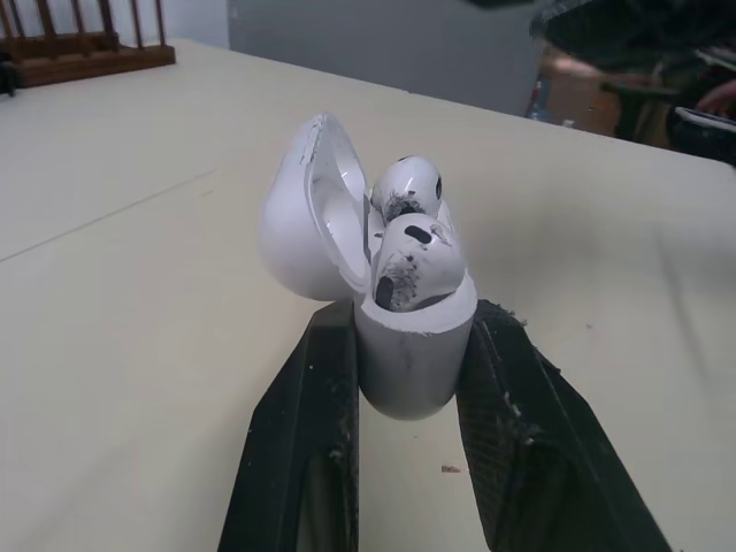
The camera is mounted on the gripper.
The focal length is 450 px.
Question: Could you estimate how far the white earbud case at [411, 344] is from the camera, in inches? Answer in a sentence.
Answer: In this image, the depth of the white earbud case at [411, 344] is roughly 2.7 inches.

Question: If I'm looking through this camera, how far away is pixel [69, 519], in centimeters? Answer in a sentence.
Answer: In camera coordinates, pixel [69, 519] has a depth of 11.6 centimeters.

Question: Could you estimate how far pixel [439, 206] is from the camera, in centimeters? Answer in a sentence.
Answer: The distance from the camera to pixel [439, 206] is 8.3 centimeters.

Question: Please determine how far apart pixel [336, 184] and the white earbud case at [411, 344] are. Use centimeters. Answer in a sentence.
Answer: The straight-line distance between pixel [336, 184] and the white earbud case at [411, 344] is 3.7 centimeters.

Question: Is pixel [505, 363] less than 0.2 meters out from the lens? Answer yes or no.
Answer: yes

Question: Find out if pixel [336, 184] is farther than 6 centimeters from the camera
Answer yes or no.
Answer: yes

